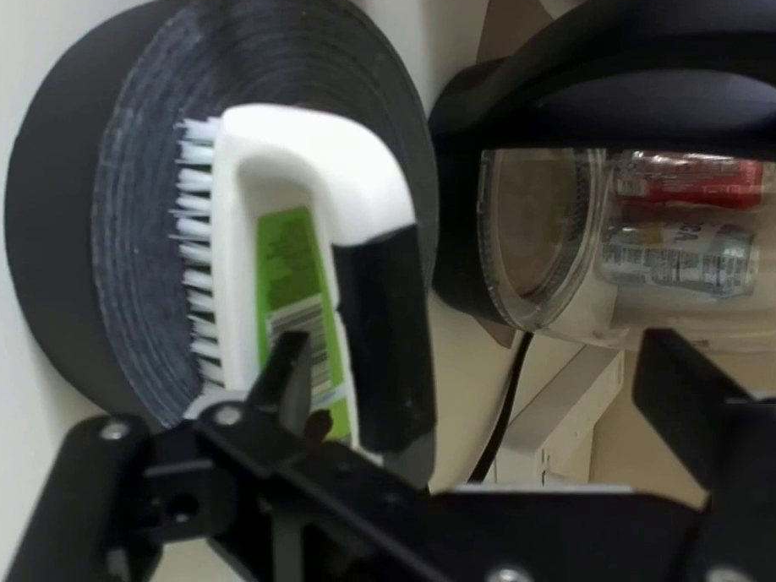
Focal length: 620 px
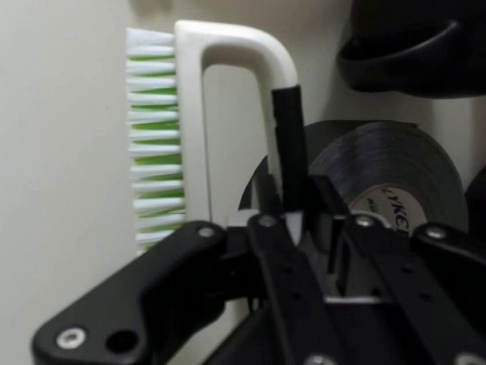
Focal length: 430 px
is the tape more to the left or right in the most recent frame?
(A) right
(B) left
(A) right
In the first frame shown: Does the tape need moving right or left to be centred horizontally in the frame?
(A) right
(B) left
(A) right
